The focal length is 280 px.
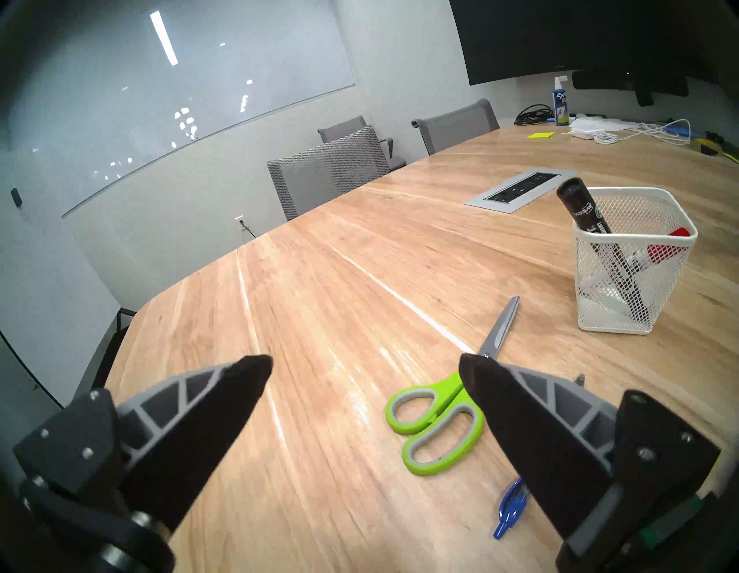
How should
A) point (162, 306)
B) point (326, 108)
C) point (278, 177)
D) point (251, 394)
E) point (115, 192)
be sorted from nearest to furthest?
point (251, 394) < point (162, 306) < point (278, 177) < point (115, 192) < point (326, 108)

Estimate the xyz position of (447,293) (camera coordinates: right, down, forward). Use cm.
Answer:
(10.2, 1.1, 35.4)

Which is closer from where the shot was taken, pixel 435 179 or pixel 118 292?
pixel 435 179

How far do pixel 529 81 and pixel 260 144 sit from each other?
6.544ft

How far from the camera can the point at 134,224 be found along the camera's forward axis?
2.006 m

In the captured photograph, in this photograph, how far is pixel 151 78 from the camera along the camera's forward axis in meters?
1.666

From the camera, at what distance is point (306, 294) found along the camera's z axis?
460 mm

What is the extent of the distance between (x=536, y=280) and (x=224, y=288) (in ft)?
1.900

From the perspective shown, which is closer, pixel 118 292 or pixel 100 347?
pixel 100 347

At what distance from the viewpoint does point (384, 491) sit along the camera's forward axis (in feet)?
0.626

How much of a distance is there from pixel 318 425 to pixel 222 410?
0.201m

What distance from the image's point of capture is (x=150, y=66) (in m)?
1.625

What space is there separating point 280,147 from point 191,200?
2.833ft

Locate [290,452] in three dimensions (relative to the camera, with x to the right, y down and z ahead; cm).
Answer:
(-6.9, 15.1, 23.8)

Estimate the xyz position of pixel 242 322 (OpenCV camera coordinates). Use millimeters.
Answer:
(-205, 62, 450)

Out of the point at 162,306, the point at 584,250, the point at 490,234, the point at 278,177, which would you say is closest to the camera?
the point at 584,250

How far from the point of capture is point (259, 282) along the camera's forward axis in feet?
1.840

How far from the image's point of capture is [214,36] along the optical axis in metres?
1.743

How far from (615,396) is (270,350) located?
1.217 ft

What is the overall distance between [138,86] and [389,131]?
6.673 feet

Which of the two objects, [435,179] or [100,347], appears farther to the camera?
[100,347]

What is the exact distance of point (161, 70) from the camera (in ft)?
5.516

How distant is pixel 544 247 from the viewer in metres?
0.369
